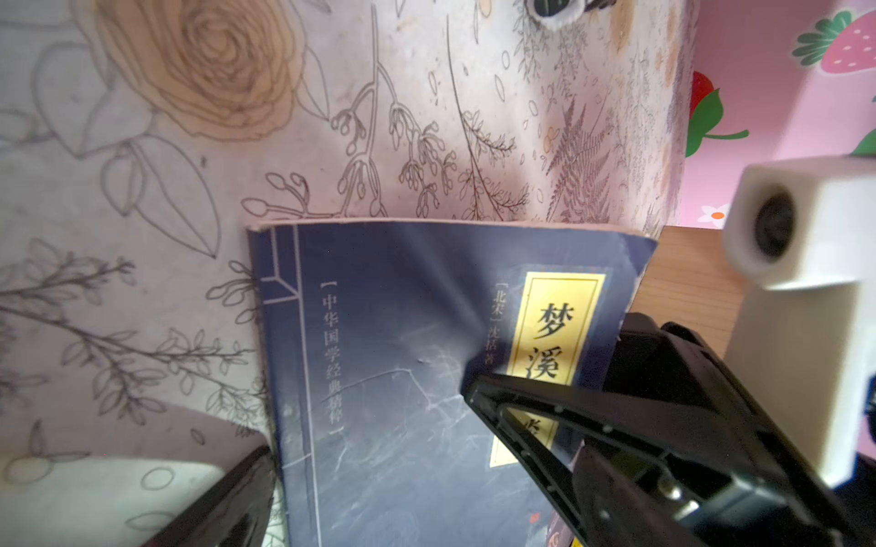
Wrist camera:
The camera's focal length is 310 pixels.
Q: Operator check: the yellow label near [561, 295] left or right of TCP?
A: right
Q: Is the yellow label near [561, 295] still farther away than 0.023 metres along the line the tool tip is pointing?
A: yes
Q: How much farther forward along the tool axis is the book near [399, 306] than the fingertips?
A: 2.5 centimetres
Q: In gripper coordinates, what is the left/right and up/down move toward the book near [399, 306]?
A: 0.7 centimetres to the left, 3.8 centimetres up
